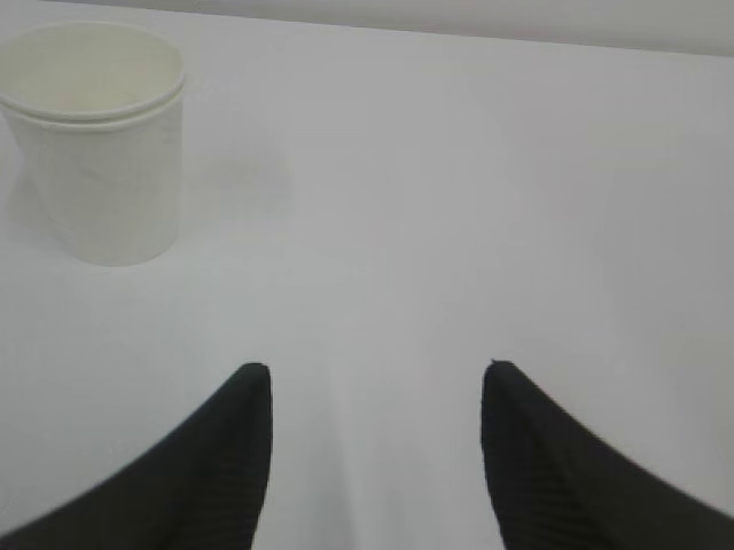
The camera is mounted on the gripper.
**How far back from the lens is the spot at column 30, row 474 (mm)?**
184 mm.

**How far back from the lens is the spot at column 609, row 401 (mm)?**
245 mm.

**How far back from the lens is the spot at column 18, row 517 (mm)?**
175 mm.

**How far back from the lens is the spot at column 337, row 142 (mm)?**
352 mm.

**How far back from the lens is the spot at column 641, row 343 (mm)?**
273 mm.

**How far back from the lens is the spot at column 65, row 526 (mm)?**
65 mm.

